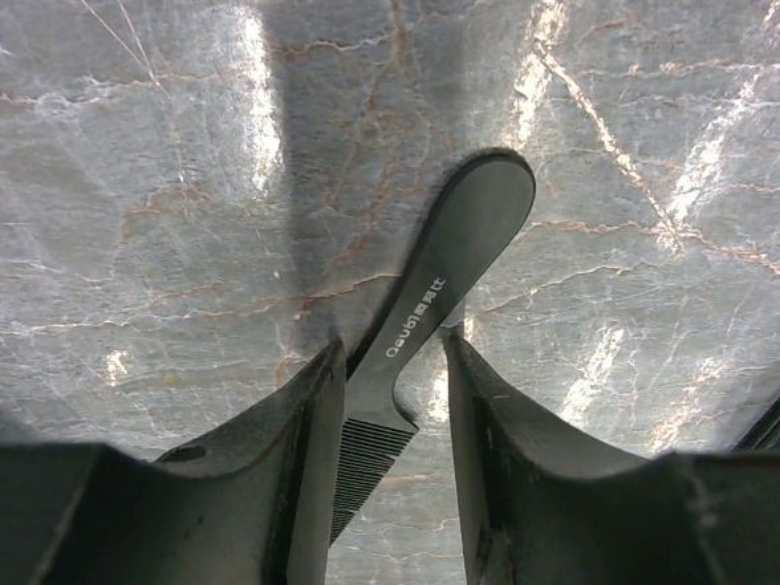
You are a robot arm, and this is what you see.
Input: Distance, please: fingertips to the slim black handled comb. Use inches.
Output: 2.0 inches
